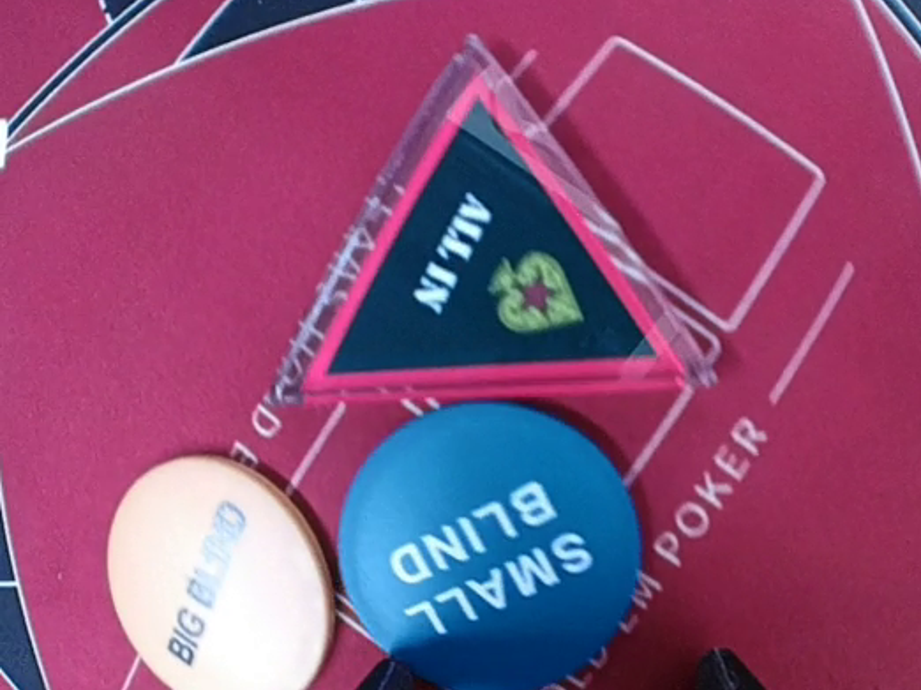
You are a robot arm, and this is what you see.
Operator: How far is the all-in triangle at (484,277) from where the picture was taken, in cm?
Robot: 9.4 centimeters
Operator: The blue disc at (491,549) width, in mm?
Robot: 48 millimeters
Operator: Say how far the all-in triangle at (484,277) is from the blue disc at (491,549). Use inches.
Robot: 1.7 inches
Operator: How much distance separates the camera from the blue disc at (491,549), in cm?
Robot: 9.2 centimeters
